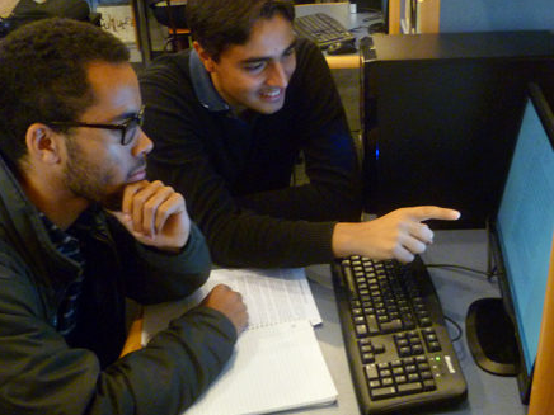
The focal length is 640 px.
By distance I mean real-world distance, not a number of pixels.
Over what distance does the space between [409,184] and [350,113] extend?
5.23ft

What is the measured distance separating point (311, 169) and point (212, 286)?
46 cm

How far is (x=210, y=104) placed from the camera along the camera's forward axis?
1.52m

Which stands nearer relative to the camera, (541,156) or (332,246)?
(541,156)

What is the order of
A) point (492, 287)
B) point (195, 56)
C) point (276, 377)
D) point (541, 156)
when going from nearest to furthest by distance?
1. point (541, 156)
2. point (276, 377)
3. point (492, 287)
4. point (195, 56)

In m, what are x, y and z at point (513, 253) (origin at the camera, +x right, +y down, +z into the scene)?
(0.38, 0.07, 1.02)

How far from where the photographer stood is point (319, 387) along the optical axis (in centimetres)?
101

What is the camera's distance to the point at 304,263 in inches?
50.3

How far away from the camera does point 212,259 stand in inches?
54.3

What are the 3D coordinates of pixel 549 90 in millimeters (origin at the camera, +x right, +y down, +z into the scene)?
(558, -239, 1295)

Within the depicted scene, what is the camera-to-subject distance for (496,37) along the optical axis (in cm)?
145

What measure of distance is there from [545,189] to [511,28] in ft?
2.90

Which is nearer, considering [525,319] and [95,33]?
[525,319]

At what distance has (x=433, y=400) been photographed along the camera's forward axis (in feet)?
3.11

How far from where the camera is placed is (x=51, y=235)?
1113 mm

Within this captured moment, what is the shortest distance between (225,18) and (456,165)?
1.99 feet

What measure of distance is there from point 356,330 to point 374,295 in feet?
0.33

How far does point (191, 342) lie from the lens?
3.39ft

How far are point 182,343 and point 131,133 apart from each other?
1.21ft

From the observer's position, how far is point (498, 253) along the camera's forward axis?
113 centimetres

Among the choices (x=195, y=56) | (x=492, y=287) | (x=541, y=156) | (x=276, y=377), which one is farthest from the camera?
(x=195, y=56)

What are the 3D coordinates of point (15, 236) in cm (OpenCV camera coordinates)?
(-41, 5, 103)

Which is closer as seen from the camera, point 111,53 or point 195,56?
point 111,53
